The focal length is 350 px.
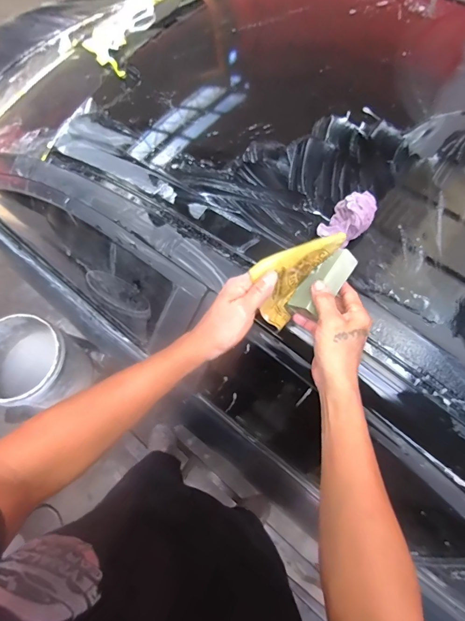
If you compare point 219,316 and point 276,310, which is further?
point 276,310

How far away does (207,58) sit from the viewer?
1.651 meters

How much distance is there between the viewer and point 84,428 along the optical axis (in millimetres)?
370

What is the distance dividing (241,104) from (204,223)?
4.196 ft

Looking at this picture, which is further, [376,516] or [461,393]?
[461,393]

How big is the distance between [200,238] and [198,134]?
1.090 metres

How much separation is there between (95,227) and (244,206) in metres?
0.347

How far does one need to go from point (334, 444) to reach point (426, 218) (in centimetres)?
49.8

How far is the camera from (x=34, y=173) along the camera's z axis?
2.897 ft

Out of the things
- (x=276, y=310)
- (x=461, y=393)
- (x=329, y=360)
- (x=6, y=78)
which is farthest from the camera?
(x=6, y=78)

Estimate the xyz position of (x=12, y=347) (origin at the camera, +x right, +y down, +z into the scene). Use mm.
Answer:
(-831, 139, 1315)

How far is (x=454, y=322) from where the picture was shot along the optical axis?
0.588m

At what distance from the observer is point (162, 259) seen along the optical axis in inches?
28.71

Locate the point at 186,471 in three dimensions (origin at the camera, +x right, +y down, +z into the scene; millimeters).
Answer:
(-174, 615, 1330)

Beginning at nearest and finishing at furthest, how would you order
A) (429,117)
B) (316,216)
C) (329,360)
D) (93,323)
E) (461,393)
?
1. (329,360)
2. (461,393)
3. (316,216)
4. (429,117)
5. (93,323)

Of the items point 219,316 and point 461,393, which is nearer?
point 219,316

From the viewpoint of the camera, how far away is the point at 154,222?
0.723 metres

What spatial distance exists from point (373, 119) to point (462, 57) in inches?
12.00

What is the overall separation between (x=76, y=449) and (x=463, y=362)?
58.5 cm

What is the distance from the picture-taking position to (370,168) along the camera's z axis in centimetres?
70.5

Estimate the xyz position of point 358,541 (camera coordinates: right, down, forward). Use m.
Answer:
(0.119, 0.219, 0.330)

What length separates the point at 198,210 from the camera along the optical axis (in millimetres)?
710

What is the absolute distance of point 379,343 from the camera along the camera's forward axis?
597mm
